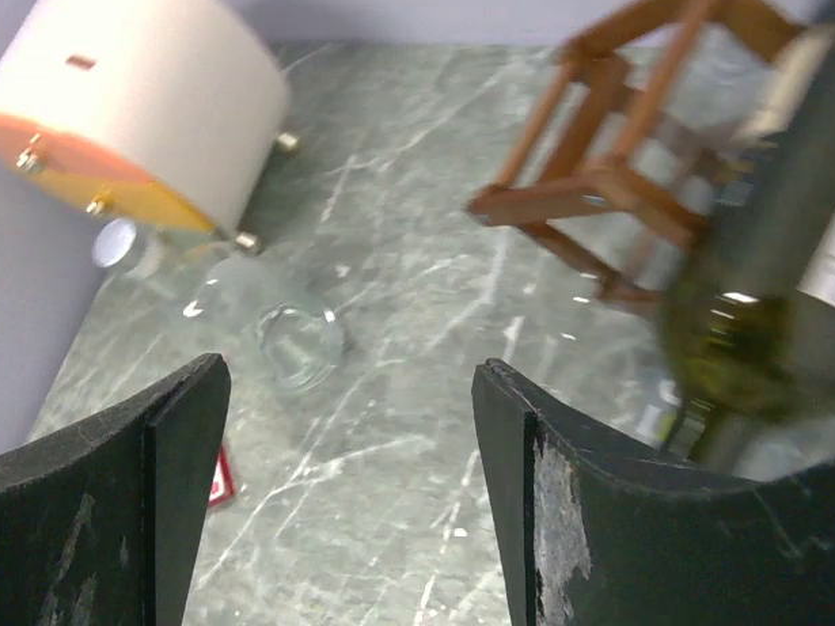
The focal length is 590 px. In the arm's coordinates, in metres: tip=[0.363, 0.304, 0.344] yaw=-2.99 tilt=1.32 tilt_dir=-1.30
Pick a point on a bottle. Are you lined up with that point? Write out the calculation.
Bottle: pixel (804, 283)
Where the gripper would land if it went straight down: (557, 495)
Error right in the picture ~ 0.121 m
Error up in the picture ~ 0.037 m
Picture right, in the arm's axes = (cos(yaw), sin(yaw)) = (cos(-2.99), sin(-2.99)) = (-0.989, -0.151)
Picture up, in the arm's axes = (-sin(yaw), cos(yaw)) = (0.151, -0.989)
Move = error right * picture right + error up * picture up = 0.121 * (-0.989, -0.151) + 0.037 * (0.151, -0.989) = (-0.114, -0.055) m
Target = tip + move = (0.363, 0.304) + (-0.114, -0.055) = (0.249, 0.249) m
Length of the move = sqrt((-0.114)**2 + (-0.055)**2) = 0.127 m
Lined up (within 0.02 m)? 0.127 >= 0.02, so no
